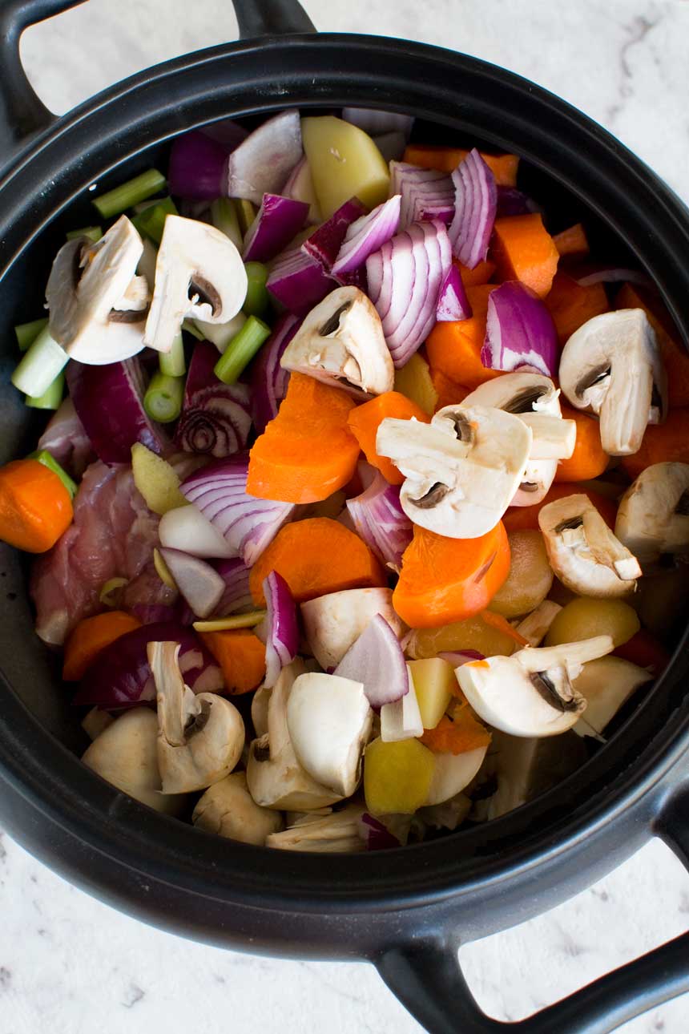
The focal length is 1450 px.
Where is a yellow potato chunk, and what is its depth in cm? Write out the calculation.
Location: (343, 163)
Endpoints: (312, 118), (373, 207)
Size in the image = sqrt((373 - 312)**2 + (207 - 118)**2) = 108 px
Physical size ~ 3.8 cm
Depth = focal length * physical size / size in the image = 1450 * 3.8 / 108 = 51.0 cm
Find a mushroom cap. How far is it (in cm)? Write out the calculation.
Location: (457, 466)
Endpoints: (380, 454), (527, 460)
Size in the image = sqrt((527 - 380)**2 + (460 - 454)**2) = 147 px
Physical size ~ 4.7 cm
Depth = focal length * physical size / size in the image = 1450 * 4.7 / 147 = 46.4 cm
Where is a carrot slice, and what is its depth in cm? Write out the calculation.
Location: (316, 560)
Endpoints: (254, 563), (375, 559)
Size in the image = sqrt((375 - 254)**2 + (563 - 559)**2) = 121 px
Physical size ~ 4.2 cm
Depth = focal length * physical size / size in the image = 1450 * 4.2 / 121 = 50.3 cm
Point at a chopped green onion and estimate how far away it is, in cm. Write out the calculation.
Location: (242, 349)
Endpoints: (220, 380), (263, 321)
Size in the image = sqrt((263 - 220)**2 + (380 - 321)**2) = 73 px
Physical size ~ 2.6 cm
Depth = focal length * physical size / size in the image = 1450 * 2.6 / 73 = 51.6 cm
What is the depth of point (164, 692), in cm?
48.7
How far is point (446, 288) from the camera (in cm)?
49.4
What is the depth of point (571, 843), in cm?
43.4
